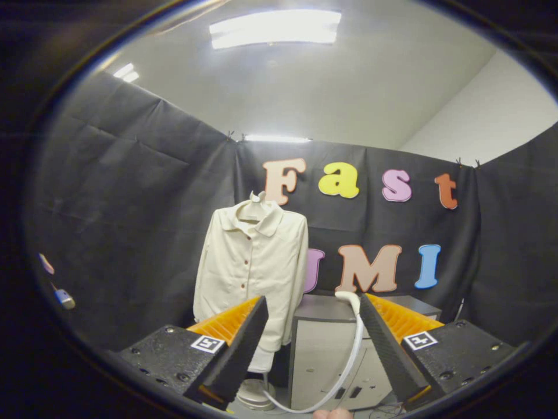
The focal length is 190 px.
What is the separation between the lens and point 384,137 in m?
2.315

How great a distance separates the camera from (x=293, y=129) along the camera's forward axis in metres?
2.512

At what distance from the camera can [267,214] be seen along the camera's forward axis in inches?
27.21

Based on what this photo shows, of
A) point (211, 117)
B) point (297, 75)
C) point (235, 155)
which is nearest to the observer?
point (235, 155)

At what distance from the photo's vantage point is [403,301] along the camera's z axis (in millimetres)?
556

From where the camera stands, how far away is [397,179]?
98.3cm

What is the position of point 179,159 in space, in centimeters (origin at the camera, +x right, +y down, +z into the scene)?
(-51.1, -28.4, 83.2)

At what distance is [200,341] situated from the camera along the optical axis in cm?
6.9

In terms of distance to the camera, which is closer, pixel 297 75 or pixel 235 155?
pixel 235 155

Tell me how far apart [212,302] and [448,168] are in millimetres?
1681

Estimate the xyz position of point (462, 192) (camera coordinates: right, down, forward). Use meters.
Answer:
(1.248, -0.157, 0.859)

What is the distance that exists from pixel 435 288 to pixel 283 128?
8.879ft

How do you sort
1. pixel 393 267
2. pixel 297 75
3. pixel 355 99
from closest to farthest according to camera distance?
pixel 393 267 → pixel 297 75 → pixel 355 99

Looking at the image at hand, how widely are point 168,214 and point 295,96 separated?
209.2cm

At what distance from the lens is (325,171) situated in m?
1.078

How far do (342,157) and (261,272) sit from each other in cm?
89.9

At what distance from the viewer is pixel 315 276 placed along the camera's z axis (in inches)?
36.22

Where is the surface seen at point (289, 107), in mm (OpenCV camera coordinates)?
(58, -1513, 2144)

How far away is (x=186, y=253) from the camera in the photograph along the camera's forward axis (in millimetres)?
818

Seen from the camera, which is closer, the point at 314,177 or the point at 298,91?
the point at 314,177

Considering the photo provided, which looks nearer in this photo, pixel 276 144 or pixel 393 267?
pixel 393 267

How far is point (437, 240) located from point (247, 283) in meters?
1.058

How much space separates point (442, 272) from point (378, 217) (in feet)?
1.896
